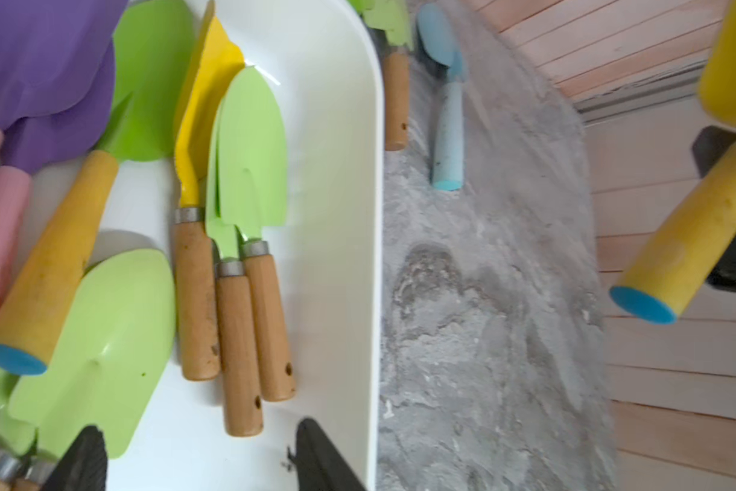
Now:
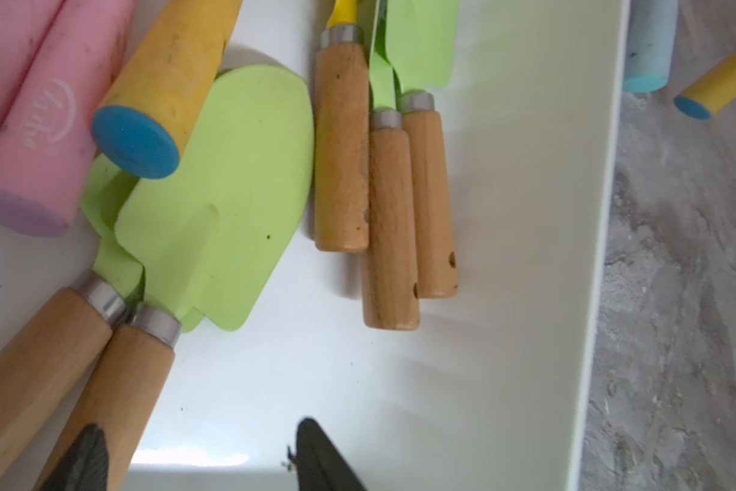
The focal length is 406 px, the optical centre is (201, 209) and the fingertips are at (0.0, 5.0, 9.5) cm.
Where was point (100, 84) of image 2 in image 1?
out of view
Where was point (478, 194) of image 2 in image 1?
[307, 311]
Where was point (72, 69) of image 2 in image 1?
out of view
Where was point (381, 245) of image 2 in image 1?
[230, 370]
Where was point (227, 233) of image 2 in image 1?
[108, 379]
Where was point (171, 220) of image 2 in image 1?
[57, 383]
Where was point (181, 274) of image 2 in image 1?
[68, 425]
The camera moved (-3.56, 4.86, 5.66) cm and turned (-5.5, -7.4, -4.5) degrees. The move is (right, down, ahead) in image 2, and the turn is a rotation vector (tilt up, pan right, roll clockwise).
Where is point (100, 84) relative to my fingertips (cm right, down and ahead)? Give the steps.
Same point in image 1: out of view, so can't triangulate
Depth by eye ≈ 11.4 cm
Right of the camera ≈ -2.8 cm
Down from the camera ≈ -3.3 cm
Offset = (right, down, depth) − fingertips = (-2.8, -3.3, 11.4) − (0.0, 5.0, 9.5) = (-2.8, -8.3, 1.9) cm
Would closing now pinch that exact spot? no
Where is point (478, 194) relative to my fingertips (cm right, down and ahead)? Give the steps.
Same point in image 1: (307, 311)
Lens distortion: small
Without the rotation = (307, 311) rotated by (5.5, 7.4, 4.5) degrees = (355, 284)
Disparity in x = 355 − 478 = -123 px
Pixels from centre = 355 − 201 = 154 px
Depth = (focal length × move right − pixels from centre × move ahead) / disparity = (406 × (-3.56) − 154 × 5.66) / (-123) = (-1445.36 − 871.64) / (-123) = -2317 / (-123) = 18.8 cm
Right of the camera = (x − centre x) × depth / focal length = (478 − 201) × 18.8 / 406 = 12.8 cm
Down from the camera = (y − centre y) × depth / focal length = (194 − 209) × 18.8 / 406 = -0.7 cm
Offset = (right, down, depth) − fingertips = (12.8, -0.7, 18.8) − (0.0, 5.0, 9.5) = (12.8, -5.7, 9.3) cm
Would closing now pinch that exact spot? no
